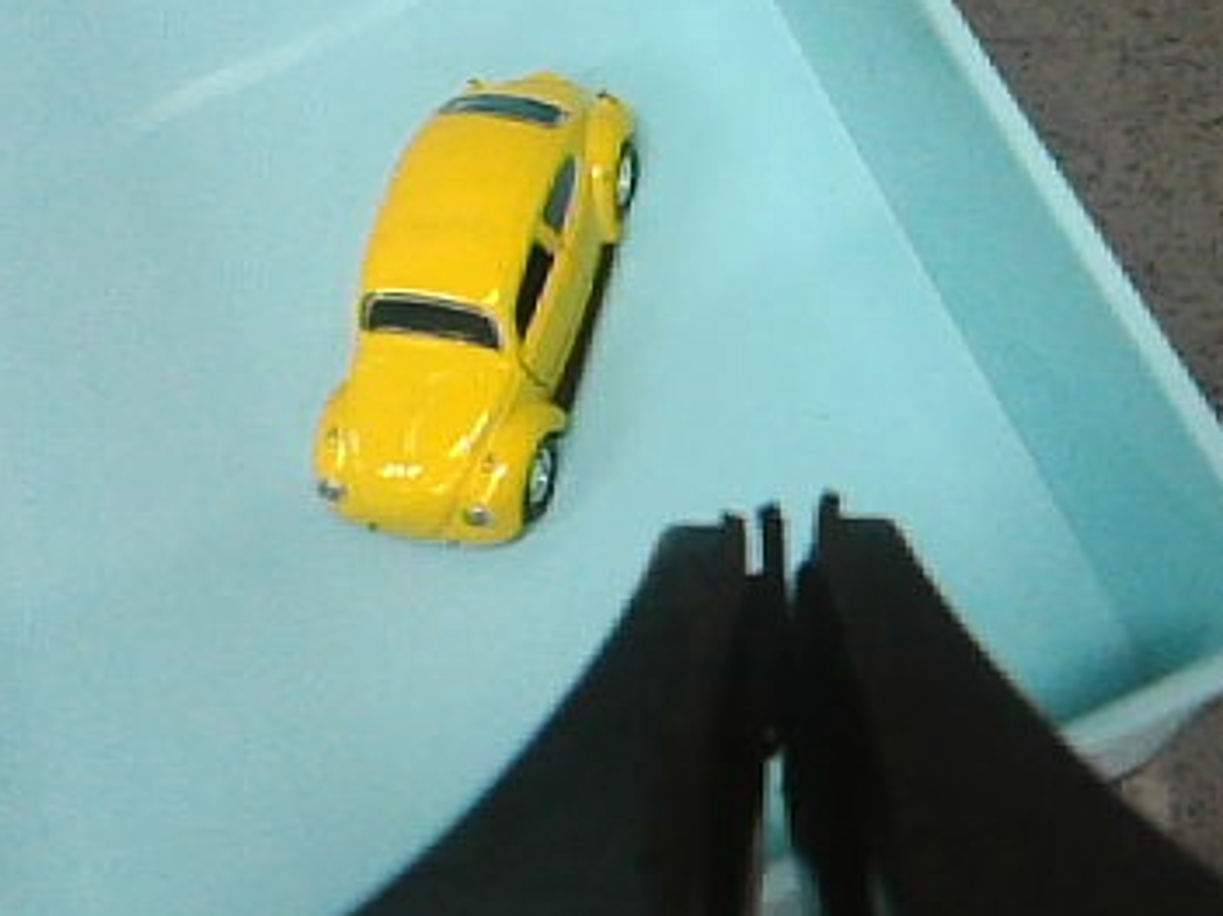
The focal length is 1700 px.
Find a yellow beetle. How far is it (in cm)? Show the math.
Location: (500, 228)
Endpoints: (416, 533), (538, 76)
Size in pixels = √((538 − 416)² + (533 − 76)²) = 473 px
Actual size ≈ 9.7 cm
Depth = focal length × actual size ÷ size in pixels = 1700 × 9.7 ÷ 473 = 34.9 cm
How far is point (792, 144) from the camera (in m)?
0.378
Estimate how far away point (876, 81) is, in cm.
33.0
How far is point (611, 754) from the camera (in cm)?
8.7
